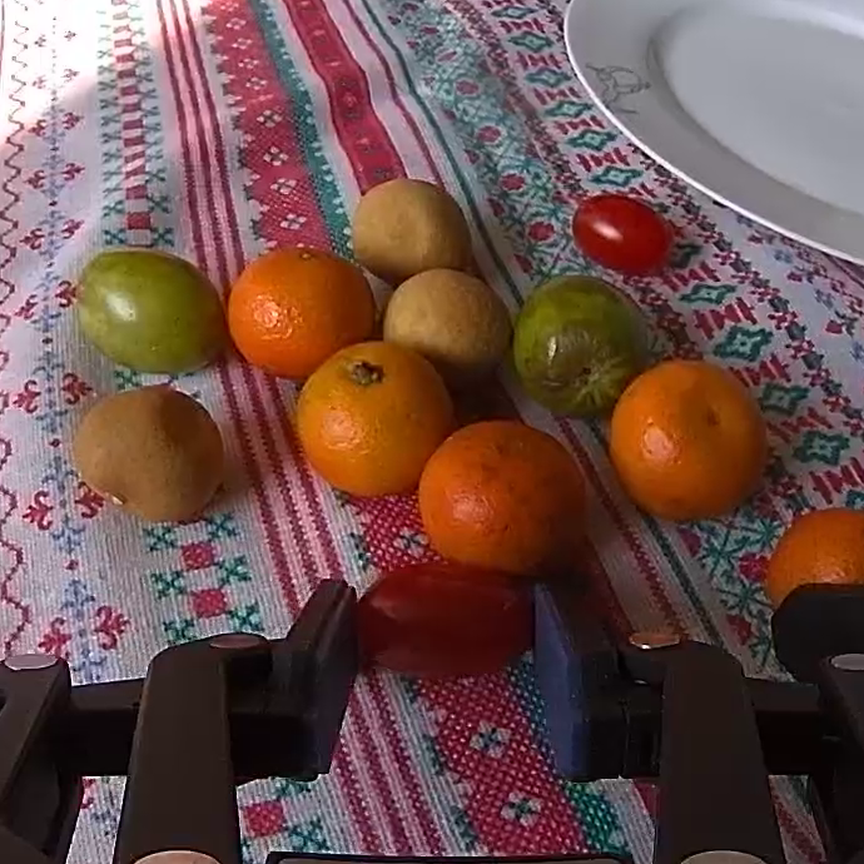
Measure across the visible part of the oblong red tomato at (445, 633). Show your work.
Real span: about 2.1 cm
Edge pixels: (441, 561), (449, 679)
Apparent span = sqrt((449 - 441)^2 + (679 - 561)^2) = 118 px
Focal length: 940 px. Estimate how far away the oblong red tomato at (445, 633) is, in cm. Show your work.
Distance from the camera = focal length * real span / apparent span = 940 * 2.1 / 118 = 16.7 cm
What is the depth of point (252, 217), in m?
0.249
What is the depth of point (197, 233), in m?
0.242
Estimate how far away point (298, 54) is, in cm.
30.5
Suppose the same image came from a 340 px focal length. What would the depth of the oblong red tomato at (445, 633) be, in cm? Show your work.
Distance from the camera = focal length * real span / apparent span = 340 * 2.1 / 118 = 6.1 cm
